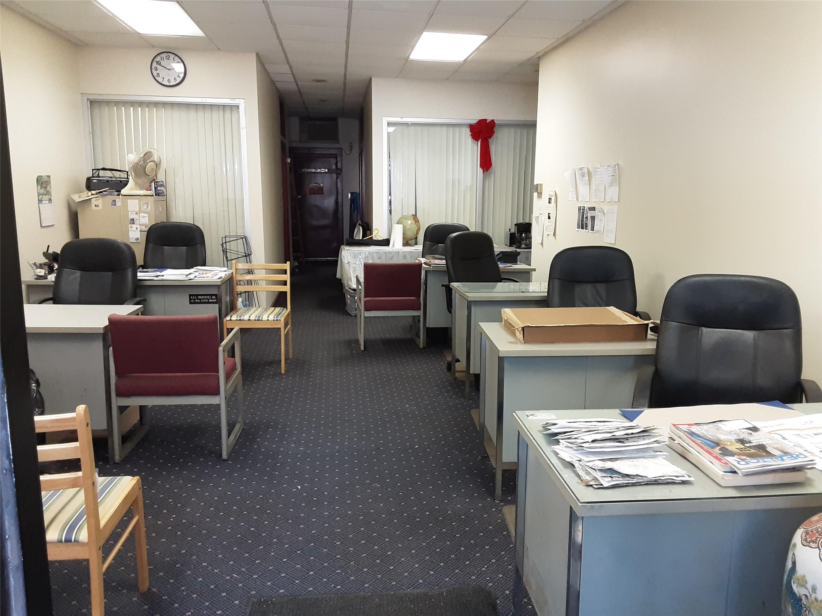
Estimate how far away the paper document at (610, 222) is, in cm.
491.8
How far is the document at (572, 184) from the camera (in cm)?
575.9
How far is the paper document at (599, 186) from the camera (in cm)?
528.5
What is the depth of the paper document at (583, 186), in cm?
552.5
